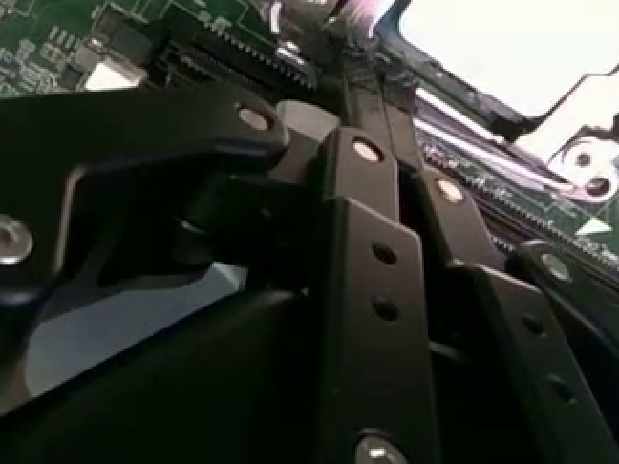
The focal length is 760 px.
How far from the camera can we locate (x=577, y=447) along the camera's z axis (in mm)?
77

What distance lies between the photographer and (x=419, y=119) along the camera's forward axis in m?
0.163

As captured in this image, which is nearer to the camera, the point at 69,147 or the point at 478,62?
the point at 69,147

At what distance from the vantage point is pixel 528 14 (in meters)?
0.142

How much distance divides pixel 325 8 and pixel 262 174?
4.7cm

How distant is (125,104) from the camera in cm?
9.9

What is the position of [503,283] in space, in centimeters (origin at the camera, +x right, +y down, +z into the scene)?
(2.5, 0.7, 10.0)

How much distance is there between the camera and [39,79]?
0.161 m

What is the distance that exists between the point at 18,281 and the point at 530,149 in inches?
4.80

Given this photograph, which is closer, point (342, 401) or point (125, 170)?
point (342, 401)

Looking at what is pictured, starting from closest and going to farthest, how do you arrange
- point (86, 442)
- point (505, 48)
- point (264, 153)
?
point (86, 442) → point (264, 153) → point (505, 48)

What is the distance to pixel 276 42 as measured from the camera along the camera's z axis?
0.153 m

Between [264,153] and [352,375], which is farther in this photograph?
[264,153]

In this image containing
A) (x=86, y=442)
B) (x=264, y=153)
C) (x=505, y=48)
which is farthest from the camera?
(x=505, y=48)

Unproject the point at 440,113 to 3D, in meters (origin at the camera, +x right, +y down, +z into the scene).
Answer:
(0.028, -0.025, 0.161)

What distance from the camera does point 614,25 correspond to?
0.474 ft

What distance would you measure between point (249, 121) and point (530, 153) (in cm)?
7.9

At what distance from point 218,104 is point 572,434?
6.4 cm

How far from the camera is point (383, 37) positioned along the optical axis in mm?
148

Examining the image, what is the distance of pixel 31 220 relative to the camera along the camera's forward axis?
0.075 meters

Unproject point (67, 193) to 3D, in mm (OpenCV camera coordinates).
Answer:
(-26, -4, 81)

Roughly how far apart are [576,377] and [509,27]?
3.12 inches
